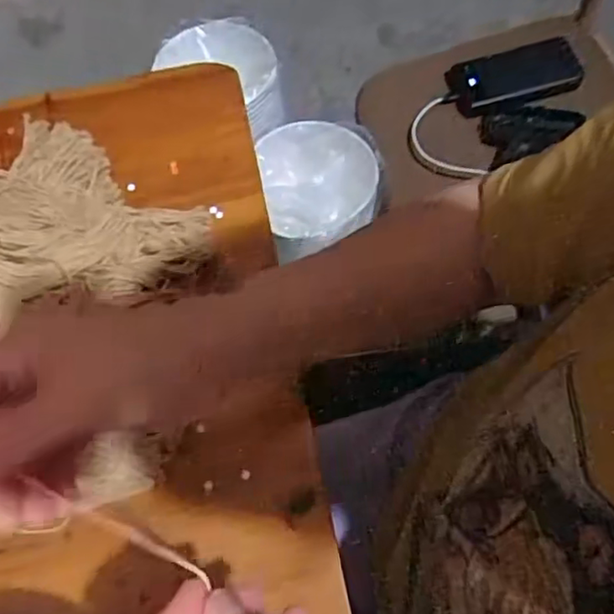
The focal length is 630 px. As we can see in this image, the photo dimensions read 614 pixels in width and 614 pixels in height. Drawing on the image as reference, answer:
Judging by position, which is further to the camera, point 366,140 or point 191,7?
point 191,7

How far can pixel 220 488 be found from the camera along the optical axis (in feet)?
1.218

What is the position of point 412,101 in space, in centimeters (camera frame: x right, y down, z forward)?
(13.3, -26.0, 79.8)

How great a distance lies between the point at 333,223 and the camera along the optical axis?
2.405ft

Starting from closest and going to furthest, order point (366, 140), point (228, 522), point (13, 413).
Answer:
1. point (13, 413)
2. point (228, 522)
3. point (366, 140)

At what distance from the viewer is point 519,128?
2.570 ft

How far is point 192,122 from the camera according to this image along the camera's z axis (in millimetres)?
454

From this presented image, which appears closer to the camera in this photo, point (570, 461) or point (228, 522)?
point (570, 461)

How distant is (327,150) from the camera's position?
0.789 meters

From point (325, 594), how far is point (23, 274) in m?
0.257

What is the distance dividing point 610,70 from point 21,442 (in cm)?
77.5

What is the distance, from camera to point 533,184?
0.328 m

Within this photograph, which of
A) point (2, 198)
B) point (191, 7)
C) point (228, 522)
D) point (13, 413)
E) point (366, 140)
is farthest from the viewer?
point (191, 7)

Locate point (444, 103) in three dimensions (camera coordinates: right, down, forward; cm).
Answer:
(17.4, -25.7, 79.8)

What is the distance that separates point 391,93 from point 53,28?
848 mm

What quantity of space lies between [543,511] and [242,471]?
0.168 m

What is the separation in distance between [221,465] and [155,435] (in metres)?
0.042

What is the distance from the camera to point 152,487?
1.196 feet

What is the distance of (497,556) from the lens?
32.6 centimetres

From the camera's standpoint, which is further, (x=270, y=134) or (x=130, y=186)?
(x=270, y=134)

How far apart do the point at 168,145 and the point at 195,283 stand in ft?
0.386

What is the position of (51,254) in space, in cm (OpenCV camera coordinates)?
(-15.8, -3.2, 39.1)

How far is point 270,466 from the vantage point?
1.227 feet
